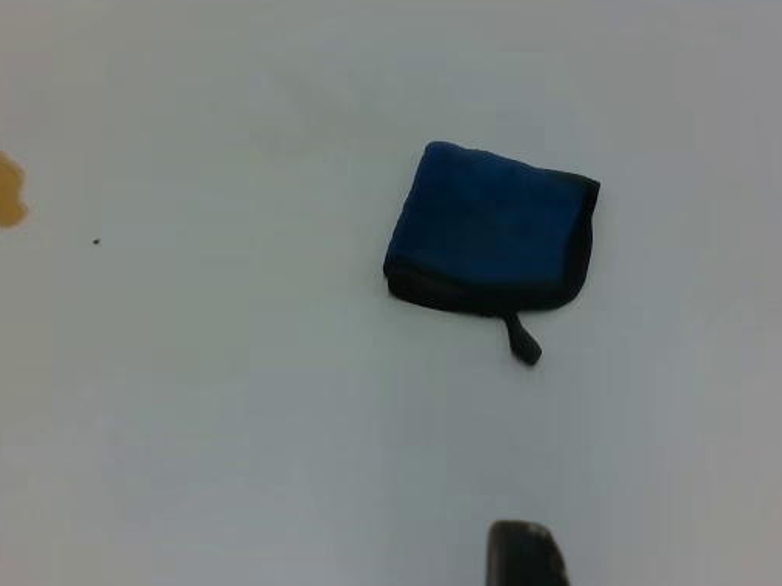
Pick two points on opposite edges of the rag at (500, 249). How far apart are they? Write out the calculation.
True span ≈ 11.7 cm
Endpoints: (401, 213), (584, 281)
Span in the image = √((584 - 401)² + (281 - 213)²) = 195 px
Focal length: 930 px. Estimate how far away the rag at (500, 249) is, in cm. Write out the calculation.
Depth = focal length · true span / span in the image = 930 · 11.7 / 195 = 55.8 cm
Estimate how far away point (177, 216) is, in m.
0.596
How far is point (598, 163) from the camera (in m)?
0.618
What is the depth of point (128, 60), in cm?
66.8
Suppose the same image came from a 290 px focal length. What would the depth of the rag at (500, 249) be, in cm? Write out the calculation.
Depth = focal length · true span / span in the image = 290 · 11.7 / 195 = 17.4 cm
